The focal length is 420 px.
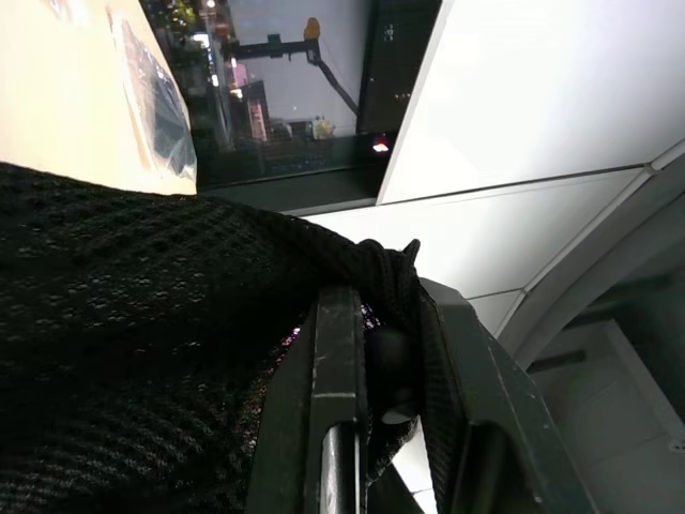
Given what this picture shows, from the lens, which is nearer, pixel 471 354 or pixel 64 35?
pixel 471 354

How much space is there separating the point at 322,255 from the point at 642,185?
158.3 cm

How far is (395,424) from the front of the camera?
92 mm

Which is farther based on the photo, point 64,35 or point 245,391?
point 64,35

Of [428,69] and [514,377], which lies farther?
[428,69]

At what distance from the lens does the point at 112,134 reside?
0.43m

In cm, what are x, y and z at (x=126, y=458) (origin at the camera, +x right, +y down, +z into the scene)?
(-4.8, 4.4, 9.1)

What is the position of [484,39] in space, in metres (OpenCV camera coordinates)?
(0.301, -0.473, 0.897)

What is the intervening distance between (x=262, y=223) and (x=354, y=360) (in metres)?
0.05

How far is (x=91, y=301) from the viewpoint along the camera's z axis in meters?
0.08

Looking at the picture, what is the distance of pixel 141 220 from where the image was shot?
3.51 inches

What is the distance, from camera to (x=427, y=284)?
0.09 m

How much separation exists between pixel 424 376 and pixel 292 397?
0.03 metres

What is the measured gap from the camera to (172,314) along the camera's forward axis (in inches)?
3.43

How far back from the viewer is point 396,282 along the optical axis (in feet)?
0.30

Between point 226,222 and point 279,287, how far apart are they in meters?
0.02

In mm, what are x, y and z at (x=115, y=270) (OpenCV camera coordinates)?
(-45, 2, 82)

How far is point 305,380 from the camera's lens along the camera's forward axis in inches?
2.66

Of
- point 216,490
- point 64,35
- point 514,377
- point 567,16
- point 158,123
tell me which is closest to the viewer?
point 514,377

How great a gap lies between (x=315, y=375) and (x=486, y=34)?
1.01 meters

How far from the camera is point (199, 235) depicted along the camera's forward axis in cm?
9.3

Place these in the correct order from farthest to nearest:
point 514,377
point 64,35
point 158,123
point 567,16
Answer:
point 567,16 > point 158,123 > point 64,35 > point 514,377
